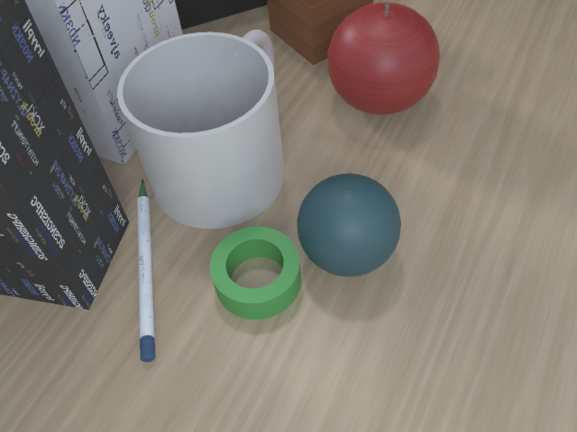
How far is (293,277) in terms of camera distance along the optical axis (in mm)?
319

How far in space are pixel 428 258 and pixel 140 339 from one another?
167 mm

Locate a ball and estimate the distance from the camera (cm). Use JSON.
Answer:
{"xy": [349, 225], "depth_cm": 29.7}

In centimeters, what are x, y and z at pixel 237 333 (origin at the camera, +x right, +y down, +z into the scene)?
(-2.8, 6.4, 32.2)

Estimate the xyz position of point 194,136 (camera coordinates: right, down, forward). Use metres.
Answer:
(-0.048, -0.041, 0.301)

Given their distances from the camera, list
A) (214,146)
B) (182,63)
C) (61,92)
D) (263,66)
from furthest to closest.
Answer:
(182,63)
(263,66)
(214,146)
(61,92)

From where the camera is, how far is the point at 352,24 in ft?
1.231

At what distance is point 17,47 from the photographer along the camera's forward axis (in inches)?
9.68

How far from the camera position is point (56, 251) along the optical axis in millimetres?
295

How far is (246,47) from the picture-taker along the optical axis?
13.61 inches

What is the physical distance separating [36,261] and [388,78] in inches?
8.97

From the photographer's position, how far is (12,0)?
0.783 feet

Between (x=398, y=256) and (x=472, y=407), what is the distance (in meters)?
0.092

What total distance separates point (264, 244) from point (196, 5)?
0.790ft

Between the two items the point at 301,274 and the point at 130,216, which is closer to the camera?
the point at 301,274

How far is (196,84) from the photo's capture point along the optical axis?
37.9cm

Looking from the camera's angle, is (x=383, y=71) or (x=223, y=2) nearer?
(x=383, y=71)

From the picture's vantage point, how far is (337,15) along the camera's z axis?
433 mm
